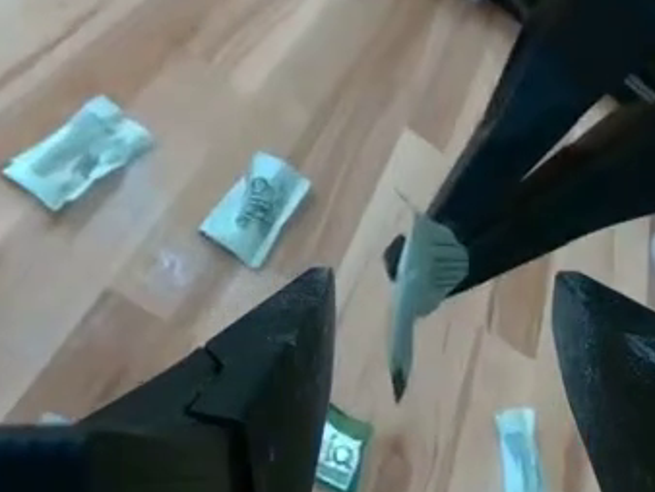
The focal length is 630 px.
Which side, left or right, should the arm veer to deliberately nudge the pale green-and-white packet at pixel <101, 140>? Left
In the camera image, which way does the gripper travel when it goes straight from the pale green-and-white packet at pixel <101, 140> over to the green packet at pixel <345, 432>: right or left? Right
